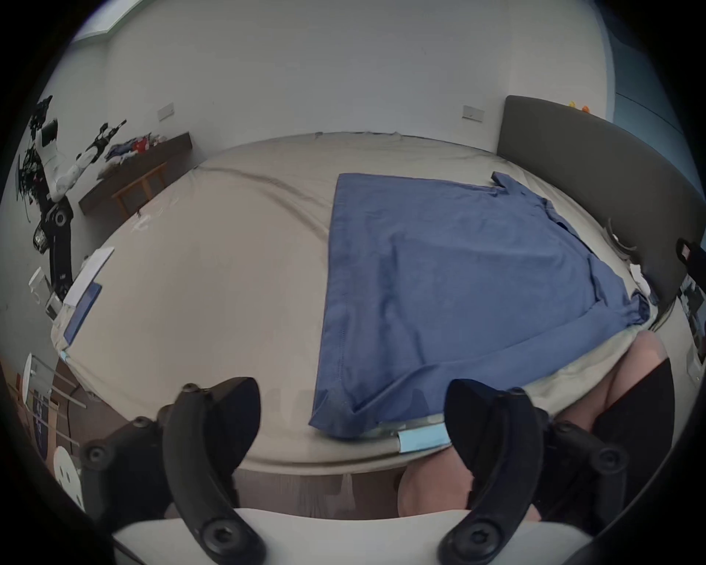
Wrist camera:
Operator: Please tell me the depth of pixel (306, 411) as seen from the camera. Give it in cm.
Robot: 13.8cm
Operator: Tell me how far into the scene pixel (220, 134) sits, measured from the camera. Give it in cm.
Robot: 100.1cm
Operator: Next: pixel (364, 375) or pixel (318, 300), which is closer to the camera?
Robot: pixel (364, 375)
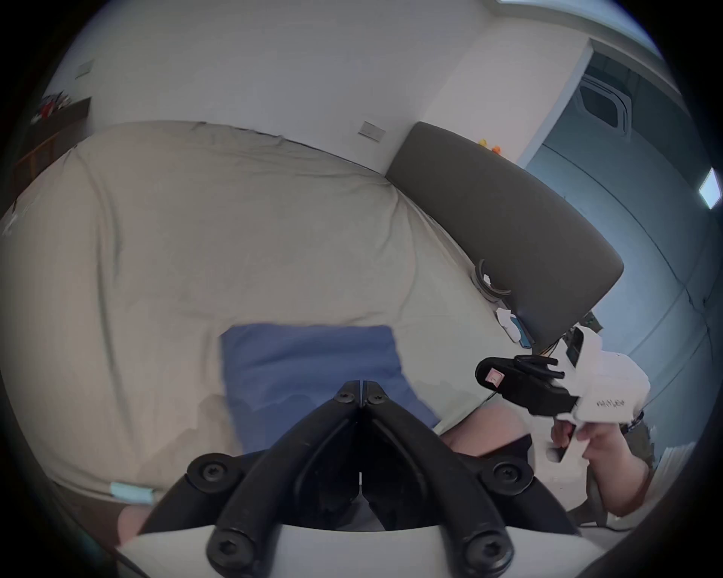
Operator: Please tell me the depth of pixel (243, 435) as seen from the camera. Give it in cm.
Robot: 15.4cm
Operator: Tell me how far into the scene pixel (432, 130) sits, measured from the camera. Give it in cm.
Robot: 105.2cm
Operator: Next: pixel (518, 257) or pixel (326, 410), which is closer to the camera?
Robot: pixel (326, 410)
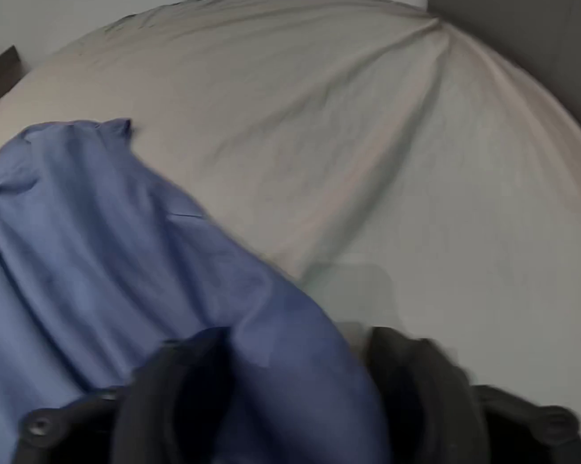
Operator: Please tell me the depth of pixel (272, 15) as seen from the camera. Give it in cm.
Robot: 30.2cm
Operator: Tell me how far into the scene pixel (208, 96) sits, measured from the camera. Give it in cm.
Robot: 18.0cm
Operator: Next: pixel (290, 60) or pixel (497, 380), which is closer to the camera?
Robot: pixel (497, 380)
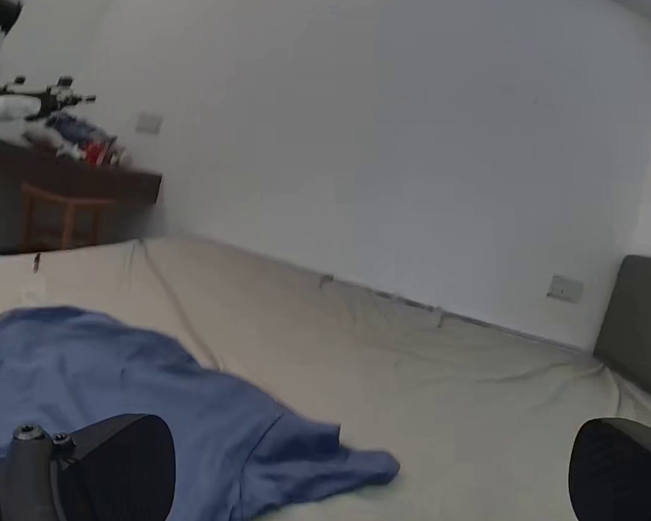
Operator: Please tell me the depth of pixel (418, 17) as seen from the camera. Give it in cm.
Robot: 132.9cm
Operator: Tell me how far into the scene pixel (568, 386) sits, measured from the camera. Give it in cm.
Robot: 83.7cm
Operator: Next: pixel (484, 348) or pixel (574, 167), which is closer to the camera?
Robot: pixel (484, 348)
